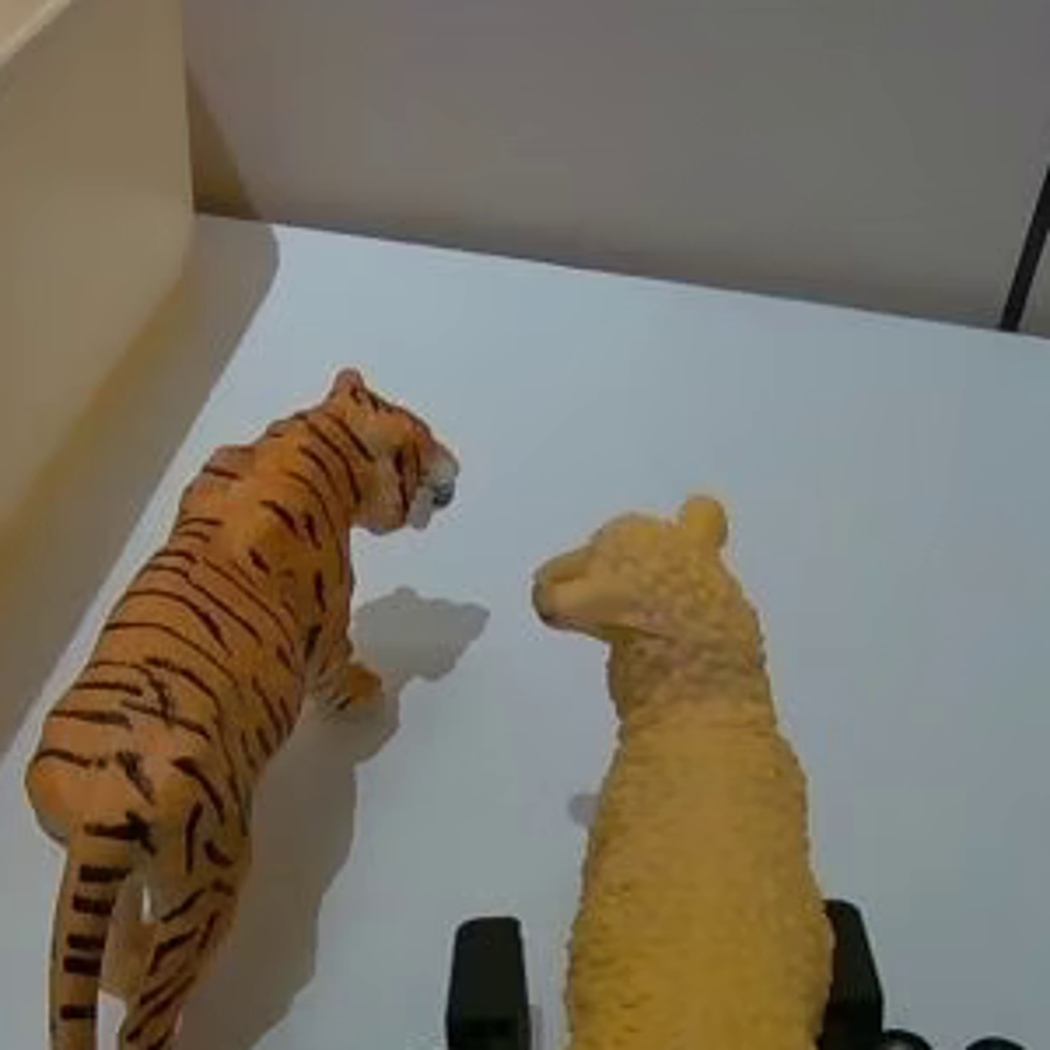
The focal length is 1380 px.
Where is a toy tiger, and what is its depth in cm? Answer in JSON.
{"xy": [229, 624], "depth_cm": 16.5}
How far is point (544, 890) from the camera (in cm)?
20.4
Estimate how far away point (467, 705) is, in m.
0.23
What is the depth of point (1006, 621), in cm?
25.6
